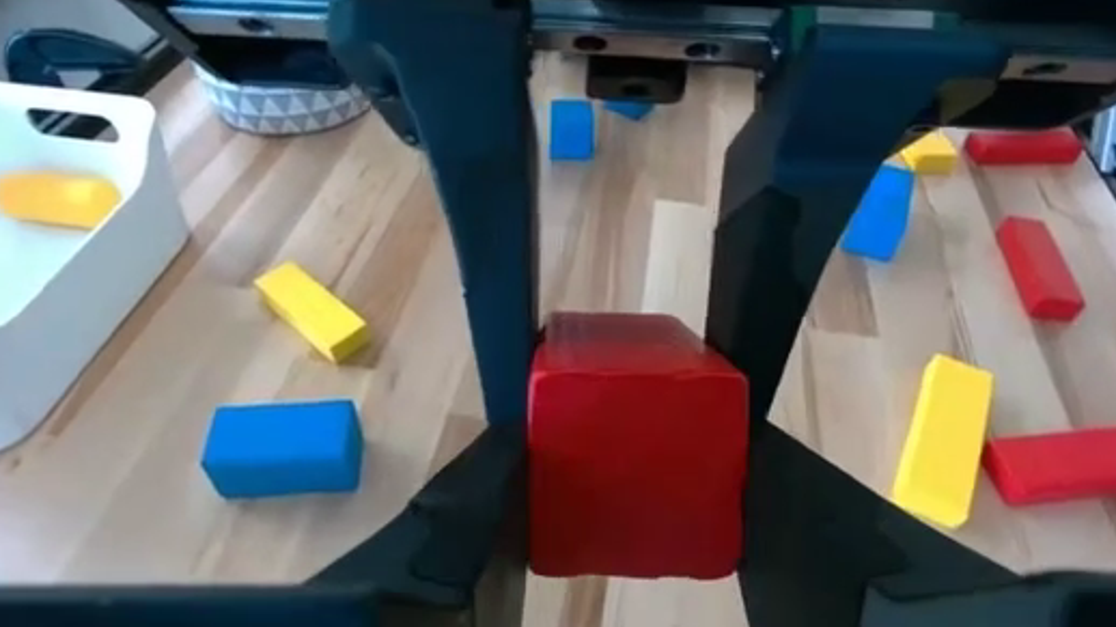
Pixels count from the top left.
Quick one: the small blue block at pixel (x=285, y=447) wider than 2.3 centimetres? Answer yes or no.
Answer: Yes.
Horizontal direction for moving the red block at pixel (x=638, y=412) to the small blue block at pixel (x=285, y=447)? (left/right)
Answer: Left.
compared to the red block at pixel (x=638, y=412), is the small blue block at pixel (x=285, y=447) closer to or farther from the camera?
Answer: Farther.
